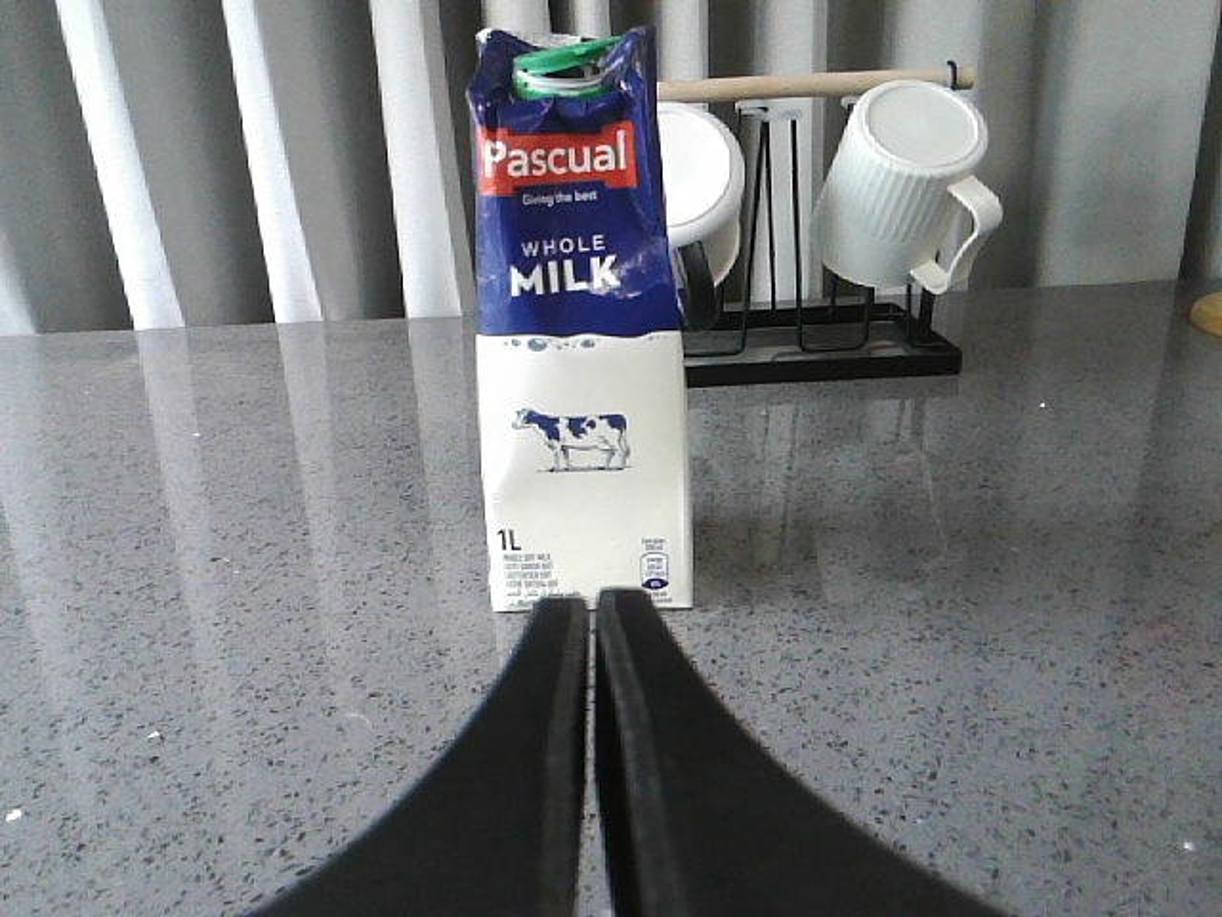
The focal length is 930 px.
> Would the cup located at [898, 186] go between two walls 0.06 m apart?
Nope
